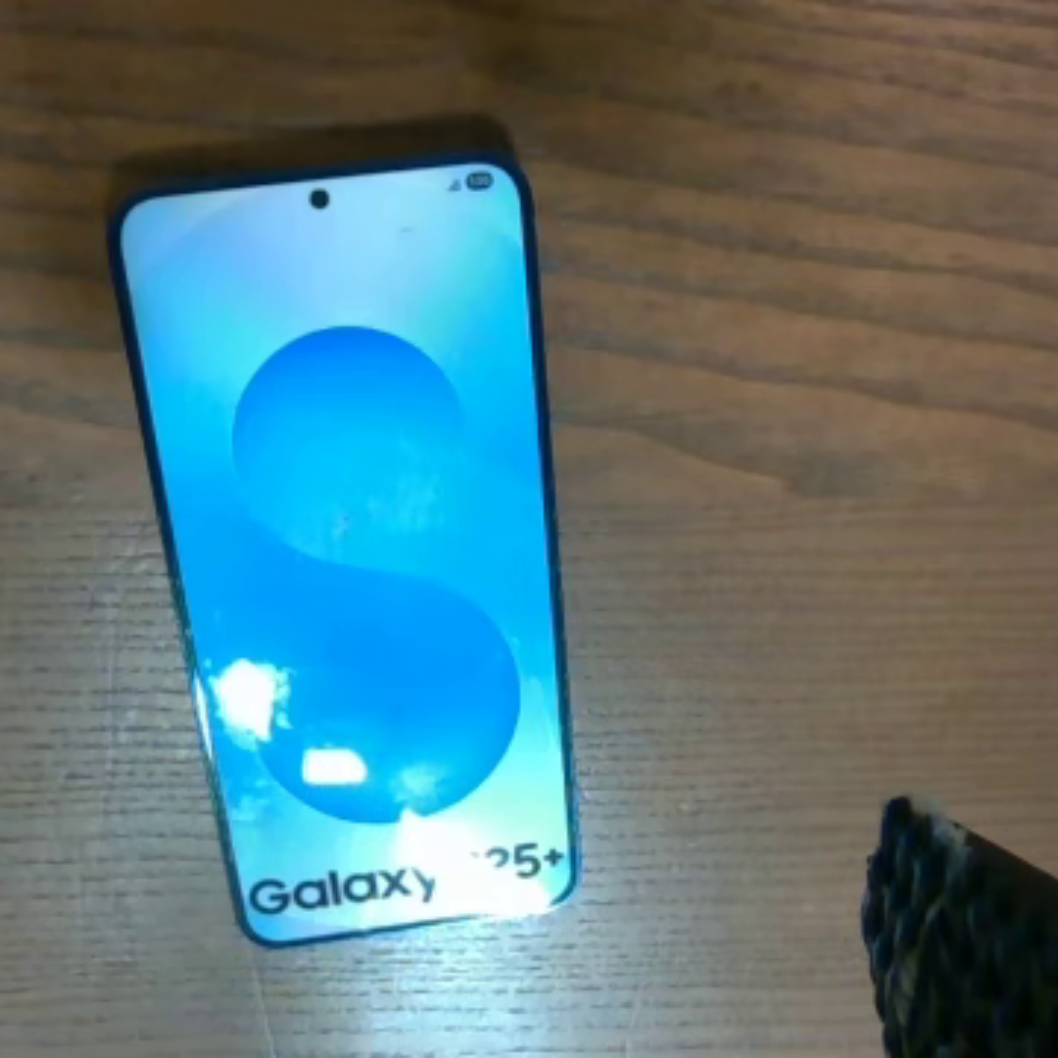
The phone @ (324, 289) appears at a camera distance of 17.3 cm.
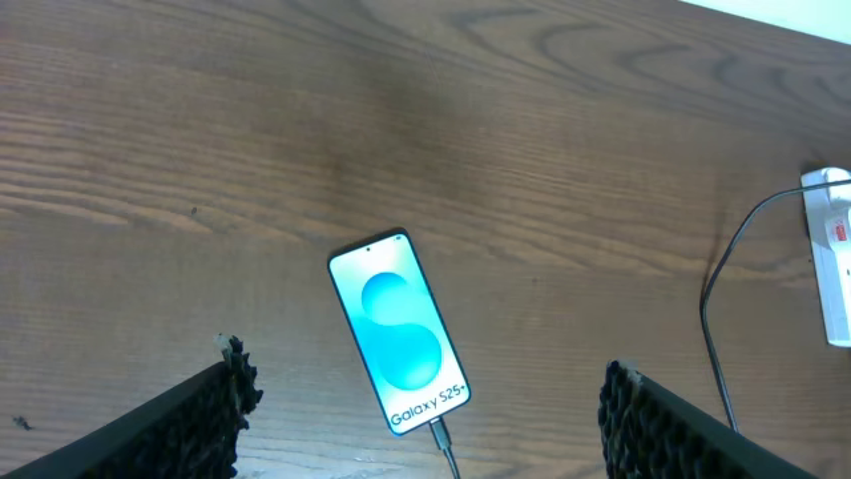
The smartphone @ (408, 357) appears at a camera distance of 36.4 cm.
